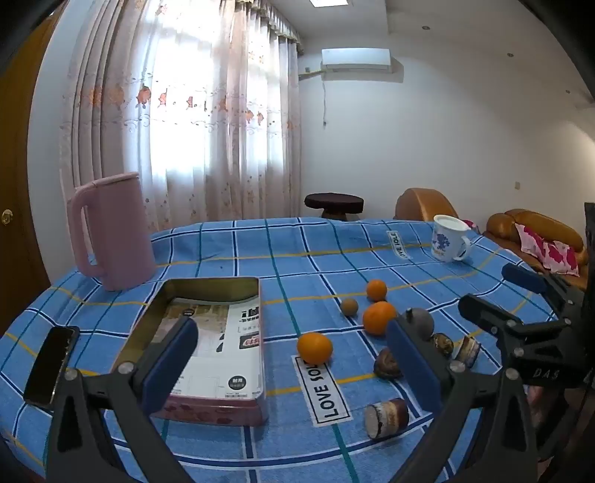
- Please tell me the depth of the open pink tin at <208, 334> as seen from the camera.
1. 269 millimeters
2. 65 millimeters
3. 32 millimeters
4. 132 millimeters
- 1.
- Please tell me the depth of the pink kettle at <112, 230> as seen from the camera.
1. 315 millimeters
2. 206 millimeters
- 1.
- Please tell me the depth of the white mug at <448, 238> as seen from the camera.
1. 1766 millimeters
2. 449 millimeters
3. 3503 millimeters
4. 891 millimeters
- 2.
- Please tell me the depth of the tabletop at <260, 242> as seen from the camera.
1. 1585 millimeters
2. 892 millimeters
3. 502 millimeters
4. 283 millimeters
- 3.
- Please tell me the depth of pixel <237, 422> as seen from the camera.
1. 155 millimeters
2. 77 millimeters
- 1.
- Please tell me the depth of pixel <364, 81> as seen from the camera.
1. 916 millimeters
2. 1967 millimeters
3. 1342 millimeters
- 2.
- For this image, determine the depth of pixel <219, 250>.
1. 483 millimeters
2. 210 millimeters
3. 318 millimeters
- 1.
